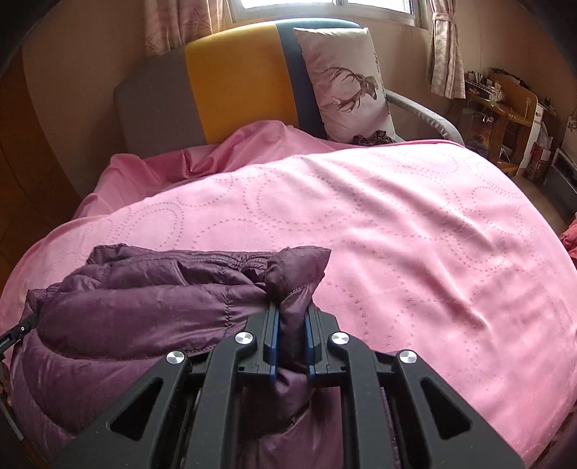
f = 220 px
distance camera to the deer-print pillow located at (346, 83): 24.5 inches.
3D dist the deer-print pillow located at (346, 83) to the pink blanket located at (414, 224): 26.6 inches.
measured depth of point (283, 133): 27.5 inches.
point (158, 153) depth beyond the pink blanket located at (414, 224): 21.5 inches.
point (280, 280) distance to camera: 4.4 inches.
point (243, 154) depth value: 27.4 inches.
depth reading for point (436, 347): 5.2 inches.
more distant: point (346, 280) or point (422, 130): Point (422, 130).
